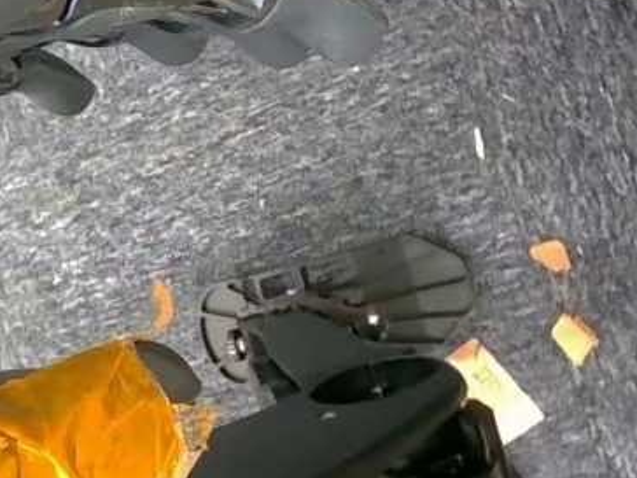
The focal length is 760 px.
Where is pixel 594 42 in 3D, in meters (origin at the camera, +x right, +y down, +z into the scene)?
(0.170, -0.124, 0.522)

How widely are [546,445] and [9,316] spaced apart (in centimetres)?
45.2

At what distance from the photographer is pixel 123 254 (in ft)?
2.026

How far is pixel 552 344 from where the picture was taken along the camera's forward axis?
21.71 inches

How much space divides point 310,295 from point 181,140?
0.525 ft

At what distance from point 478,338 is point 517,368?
0.032 metres

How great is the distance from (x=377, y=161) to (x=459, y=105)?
6.6cm

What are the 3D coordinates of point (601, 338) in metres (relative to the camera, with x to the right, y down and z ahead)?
(0.184, 0.067, 0.545)

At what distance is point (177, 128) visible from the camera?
0.593 meters

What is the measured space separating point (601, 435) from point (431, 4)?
1.033ft

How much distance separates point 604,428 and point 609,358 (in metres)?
0.049

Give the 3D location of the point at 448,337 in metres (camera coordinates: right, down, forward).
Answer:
(0.088, 0.069, 0.557)

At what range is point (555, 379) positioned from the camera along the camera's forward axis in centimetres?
55.4

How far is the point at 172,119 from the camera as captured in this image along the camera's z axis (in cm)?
59.3

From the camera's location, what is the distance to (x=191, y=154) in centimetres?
59.3

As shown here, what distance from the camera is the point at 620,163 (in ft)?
1.730

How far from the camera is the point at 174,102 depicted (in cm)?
59.1

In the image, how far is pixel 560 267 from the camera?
54.4 cm
